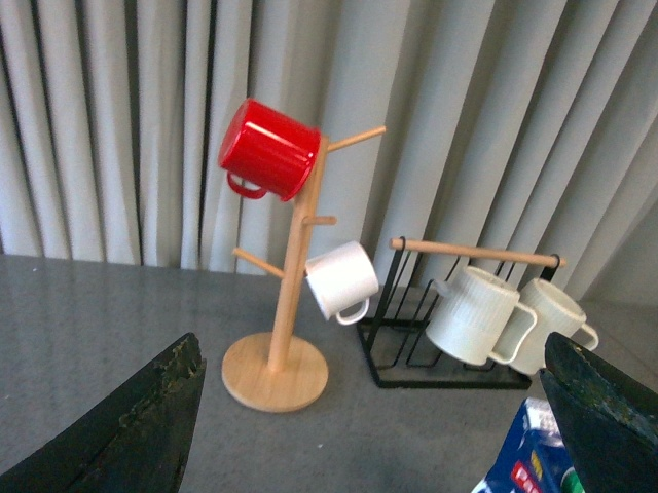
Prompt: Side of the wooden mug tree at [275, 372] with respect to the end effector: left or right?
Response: left

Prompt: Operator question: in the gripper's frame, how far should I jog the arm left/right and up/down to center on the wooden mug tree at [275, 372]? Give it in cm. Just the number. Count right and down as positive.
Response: -7.2, 29.6

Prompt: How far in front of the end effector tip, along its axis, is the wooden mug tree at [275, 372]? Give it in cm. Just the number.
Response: 27.3

